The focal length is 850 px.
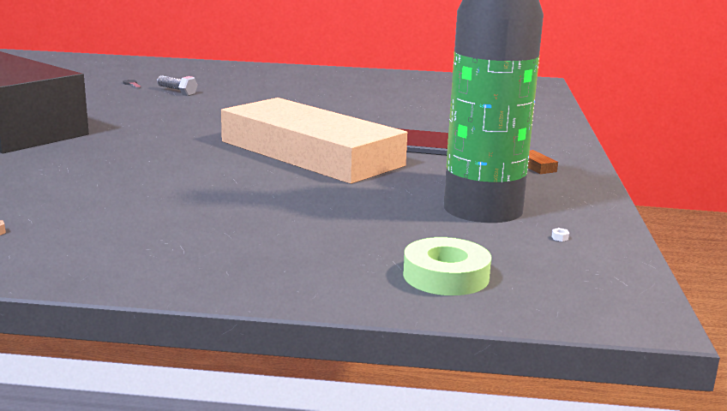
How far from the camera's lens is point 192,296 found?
62.5cm

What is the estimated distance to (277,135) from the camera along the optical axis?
0.930m

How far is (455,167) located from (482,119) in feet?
0.181

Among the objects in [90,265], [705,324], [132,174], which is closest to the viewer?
[90,265]

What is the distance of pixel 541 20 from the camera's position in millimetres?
737

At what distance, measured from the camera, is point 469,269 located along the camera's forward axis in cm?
64.0

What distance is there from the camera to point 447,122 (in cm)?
111.8

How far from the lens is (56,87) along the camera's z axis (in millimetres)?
960

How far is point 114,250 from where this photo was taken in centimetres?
69.8

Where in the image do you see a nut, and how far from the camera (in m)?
(560, 235), 0.744 m

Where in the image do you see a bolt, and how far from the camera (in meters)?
[180,85], 1.201 meters

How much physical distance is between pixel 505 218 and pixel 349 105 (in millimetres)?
453

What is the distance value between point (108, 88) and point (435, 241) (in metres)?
0.723

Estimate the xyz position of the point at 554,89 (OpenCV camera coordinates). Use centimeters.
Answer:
(29.7, -18.1, 132.3)

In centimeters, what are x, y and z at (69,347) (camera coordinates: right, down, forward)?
(-74.9, 36.1, 216.1)

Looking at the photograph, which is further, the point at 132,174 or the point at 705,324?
the point at 705,324

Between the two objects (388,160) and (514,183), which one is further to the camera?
(388,160)

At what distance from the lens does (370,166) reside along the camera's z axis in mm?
889

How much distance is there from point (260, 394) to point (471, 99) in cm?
48.2

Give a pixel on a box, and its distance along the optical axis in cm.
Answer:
[315,139], 89.1 cm
